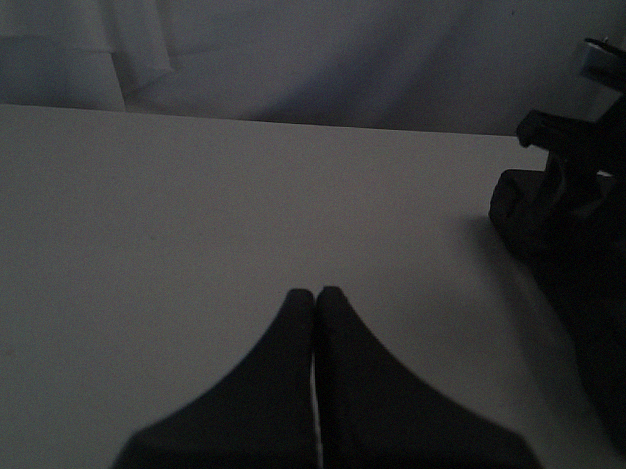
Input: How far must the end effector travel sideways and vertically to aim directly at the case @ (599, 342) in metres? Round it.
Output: right by 0.18, then down by 0.11
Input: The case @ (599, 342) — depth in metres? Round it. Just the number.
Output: 0.30
